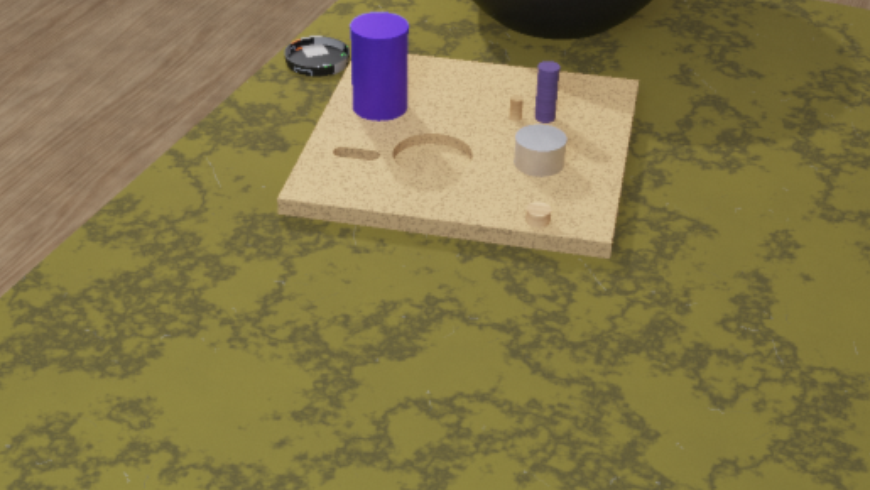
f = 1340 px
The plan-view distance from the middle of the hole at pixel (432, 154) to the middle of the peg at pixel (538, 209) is 10 cm.
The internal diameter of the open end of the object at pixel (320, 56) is 5 cm.
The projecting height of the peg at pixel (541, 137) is 2 cm.
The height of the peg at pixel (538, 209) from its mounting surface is 1 cm.
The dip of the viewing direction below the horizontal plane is 36°.
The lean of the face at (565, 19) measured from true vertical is 34°.
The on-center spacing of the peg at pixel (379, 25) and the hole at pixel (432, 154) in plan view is 7 cm.
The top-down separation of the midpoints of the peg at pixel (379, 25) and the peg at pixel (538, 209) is 17 cm.
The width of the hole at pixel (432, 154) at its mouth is 5 cm.
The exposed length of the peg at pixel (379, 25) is 6 cm.
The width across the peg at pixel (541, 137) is 3 cm.
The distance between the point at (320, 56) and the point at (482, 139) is 18 cm.
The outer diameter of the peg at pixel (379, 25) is 4 cm.
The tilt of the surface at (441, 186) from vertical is 90°.
